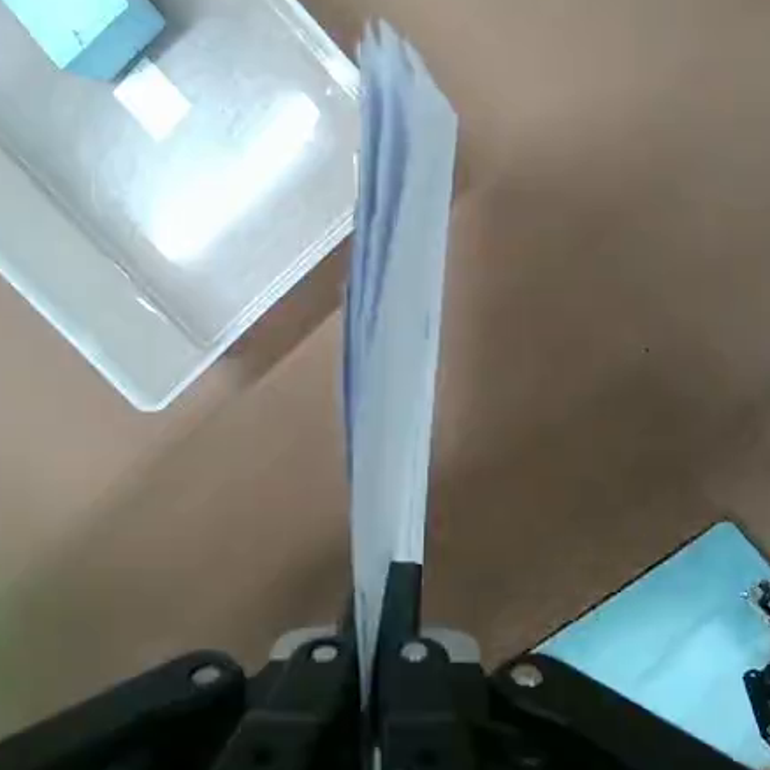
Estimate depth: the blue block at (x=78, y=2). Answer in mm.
405 millimetres
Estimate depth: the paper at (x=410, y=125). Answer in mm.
142 millimetres
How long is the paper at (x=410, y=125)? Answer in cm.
11.6 centimetres
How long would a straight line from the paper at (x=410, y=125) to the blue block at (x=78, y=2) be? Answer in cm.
37.6 centimetres
